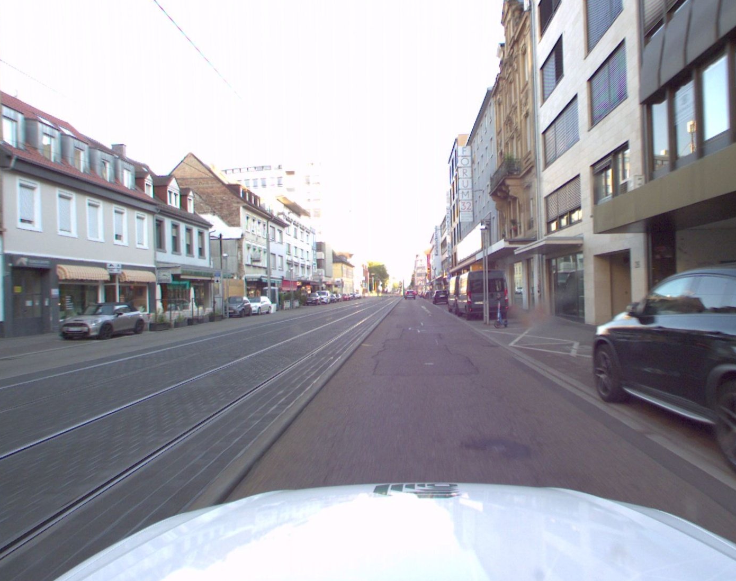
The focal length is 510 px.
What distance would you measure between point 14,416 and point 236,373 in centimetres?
345

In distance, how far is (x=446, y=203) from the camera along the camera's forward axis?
255 feet

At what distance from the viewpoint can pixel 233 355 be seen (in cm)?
1248

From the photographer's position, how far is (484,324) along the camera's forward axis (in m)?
22.3

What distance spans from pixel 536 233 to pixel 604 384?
67.9ft

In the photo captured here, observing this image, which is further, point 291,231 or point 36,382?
point 291,231

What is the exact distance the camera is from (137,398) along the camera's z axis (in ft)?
25.2

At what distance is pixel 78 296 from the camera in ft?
98.2

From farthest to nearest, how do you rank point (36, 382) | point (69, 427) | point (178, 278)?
point (178, 278) → point (36, 382) → point (69, 427)

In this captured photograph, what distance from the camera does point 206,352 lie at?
13610 millimetres

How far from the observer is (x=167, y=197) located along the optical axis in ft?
125

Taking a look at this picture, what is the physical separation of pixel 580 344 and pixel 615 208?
11.8 feet

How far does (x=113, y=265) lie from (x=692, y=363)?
96.9 feet

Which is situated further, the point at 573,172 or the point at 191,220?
the point at 191,220

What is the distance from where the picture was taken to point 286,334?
18.5 meters

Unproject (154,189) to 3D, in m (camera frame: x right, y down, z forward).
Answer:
(-15.06, -7.14, 38.10)

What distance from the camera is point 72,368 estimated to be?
1163 cm

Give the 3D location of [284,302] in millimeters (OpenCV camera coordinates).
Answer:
(-8718, 1288, 55916)

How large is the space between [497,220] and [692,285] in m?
33.8

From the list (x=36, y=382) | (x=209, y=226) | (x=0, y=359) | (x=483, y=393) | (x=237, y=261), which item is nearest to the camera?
(x=483, y=393)

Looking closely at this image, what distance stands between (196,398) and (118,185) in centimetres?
2803

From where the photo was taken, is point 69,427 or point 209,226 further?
point 209,226

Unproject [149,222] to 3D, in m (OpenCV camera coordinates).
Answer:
(-13.68, -4.24, 33.70)
